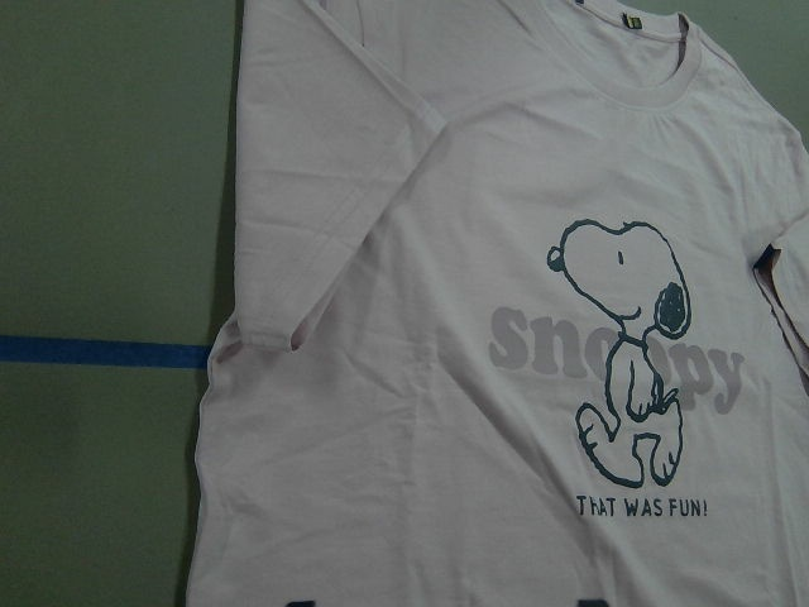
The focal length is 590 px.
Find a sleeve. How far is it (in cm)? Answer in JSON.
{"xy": [333, 132], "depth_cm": 30.9}
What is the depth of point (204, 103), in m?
0.283
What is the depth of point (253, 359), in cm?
26.3
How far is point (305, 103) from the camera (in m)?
0.306
